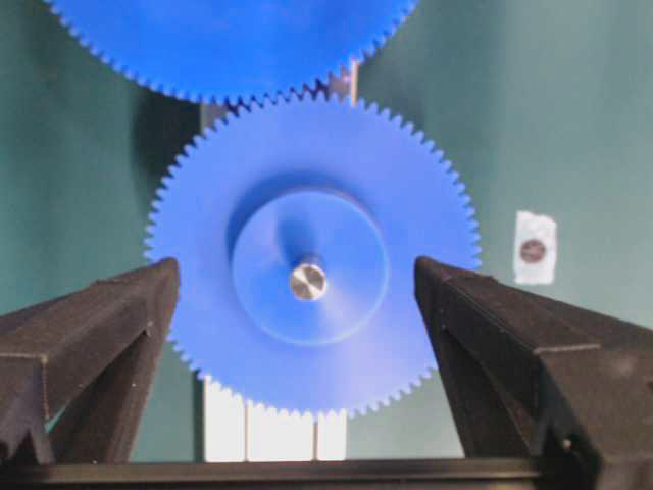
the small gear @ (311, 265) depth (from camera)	21.2 centimeters
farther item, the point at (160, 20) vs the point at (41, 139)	the point at (41, 139)
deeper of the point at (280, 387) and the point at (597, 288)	the point at (597, 288)
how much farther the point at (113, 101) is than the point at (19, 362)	18.4 centimeters
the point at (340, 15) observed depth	22.9 centimeters
